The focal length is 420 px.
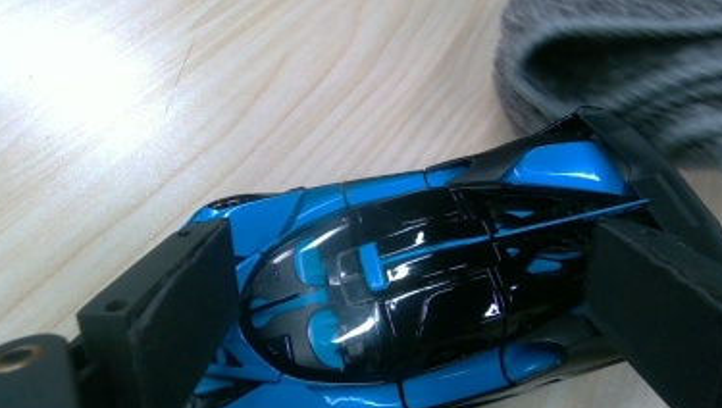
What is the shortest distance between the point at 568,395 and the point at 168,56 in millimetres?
196

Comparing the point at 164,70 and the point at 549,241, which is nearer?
the point at 549,241

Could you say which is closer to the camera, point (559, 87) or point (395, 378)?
point (395, 378)

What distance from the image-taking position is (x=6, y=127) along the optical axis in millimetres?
159

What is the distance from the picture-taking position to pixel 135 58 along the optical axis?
181mm

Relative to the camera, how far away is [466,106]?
0.171 m

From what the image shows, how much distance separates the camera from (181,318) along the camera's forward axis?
6.9 centimetres

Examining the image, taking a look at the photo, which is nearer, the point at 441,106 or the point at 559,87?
the point at 559,87

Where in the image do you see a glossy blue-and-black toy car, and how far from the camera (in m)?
(414, 310), 0.091 m

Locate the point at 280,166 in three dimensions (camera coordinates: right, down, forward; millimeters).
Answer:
(-29, -13, 152)

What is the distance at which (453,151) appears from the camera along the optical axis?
0.518 feet

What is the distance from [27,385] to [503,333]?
0.085 metres

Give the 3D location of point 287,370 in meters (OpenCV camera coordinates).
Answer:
(-0.016, 0.037, 0.093)

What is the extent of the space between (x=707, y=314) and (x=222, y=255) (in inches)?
3.26

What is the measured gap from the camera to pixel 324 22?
199 mm

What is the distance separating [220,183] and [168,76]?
63 mm

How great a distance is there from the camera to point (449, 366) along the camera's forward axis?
9.3cm

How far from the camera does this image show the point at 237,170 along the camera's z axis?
0.151 m
